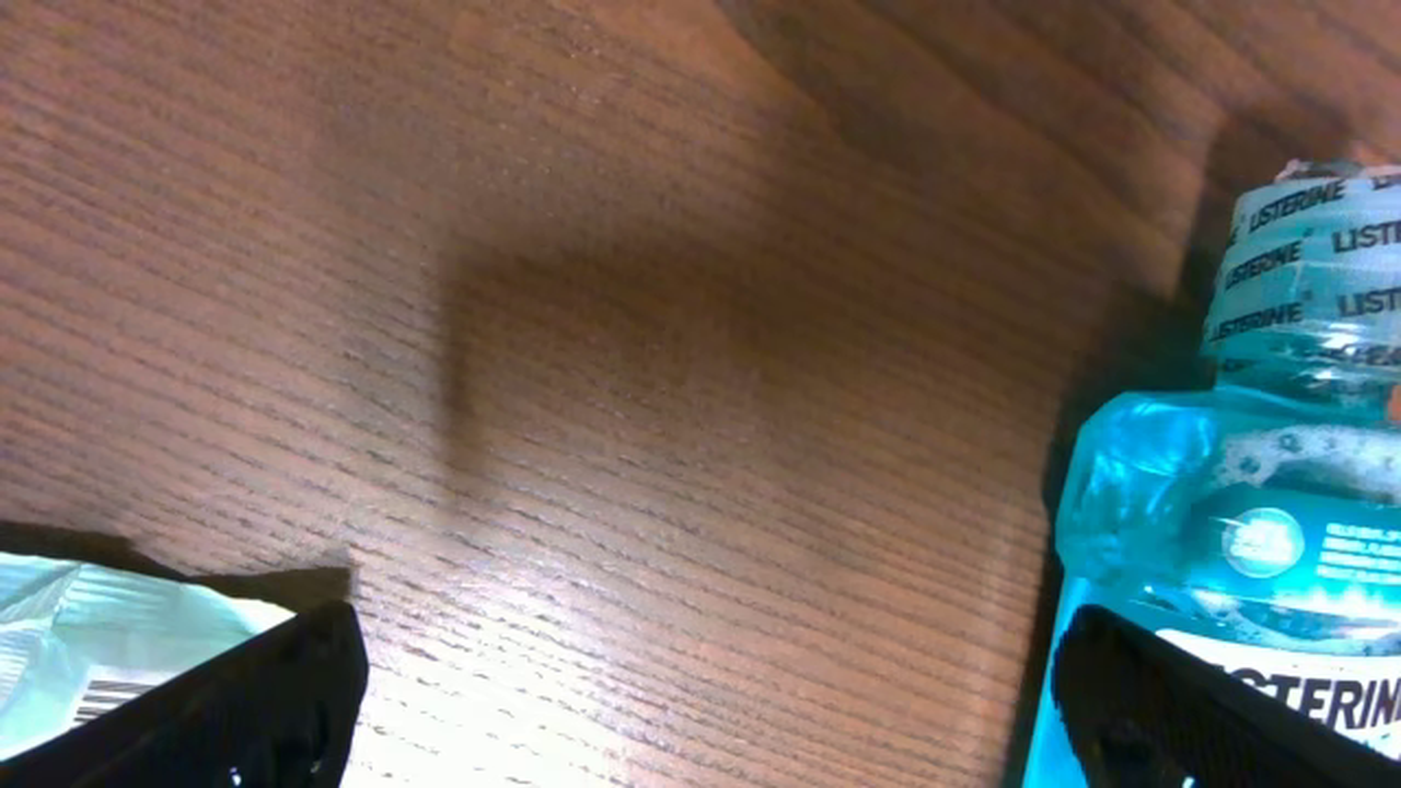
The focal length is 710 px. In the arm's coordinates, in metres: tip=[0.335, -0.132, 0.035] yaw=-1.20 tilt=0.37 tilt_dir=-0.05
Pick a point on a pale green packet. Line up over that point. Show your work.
Pale green packet: pixel (110, 631)
Going straight down, the gripper lands at: (664, 538)
Offset right in the picture ~ -0.094 m
Offset up in the picture ~ -0.009 m
Picture right, in the arm's axes = (cos(yaw), sin(yaw)) = (cos(-1.20), sin(-1.20)) = (0.362, -0.932)
Picture up, in the arm's axes = (-sin(yaw), cos(yaw)) = (0.932, 0.362)
Move = offset right * picture right + offset up * picture up = -0.094 * (0.362, -0.932) + (-0.009) * (0.932, 0.362) = (-0.042, 0.084) m
Goal = tip + move = (0.335, -0.132) + (-0.042, 0.084) = (0.293, -0.048) m
Length of the move = sqrt((-0.042)**2 + 0.084**2) = 0.094 m
Already lined up (within 0.02 m)? 0.094 >= 0.02, so no
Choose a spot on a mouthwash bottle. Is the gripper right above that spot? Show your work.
Mouthwash bottle: pixel (1229, 522)
Going straight down, the gripper lands at: (664, 538)
Offset right in the picture ~ 0.089 m
Offset up in the picture ~ 0.011 m
Picture right, in the arm's axes = (cos(yaw), sin(yaw)) = (cos(-1.20), sin(-1.20)) = (0.362, -0.932)
Picture up, in the arm's axes = (-sin(yaw), cos(yaw)) = (0.932, 0.362)
Move = offset right * picture right + offset up * picture up = 0.089 * (0.362, -0.932) + 0.011 * (0.932, 0.362) = (0.042, -0.079) m
Goal = tip + move = (0.335, -0.132) + (0.042, -0.079) = (0.377, -0.211) m
Length of the move = sqrt(0.042**2 + (-0.079)**2) = 0.089 m
Lined up (within 0.02 m)? 0.089 >= 0.02, so no
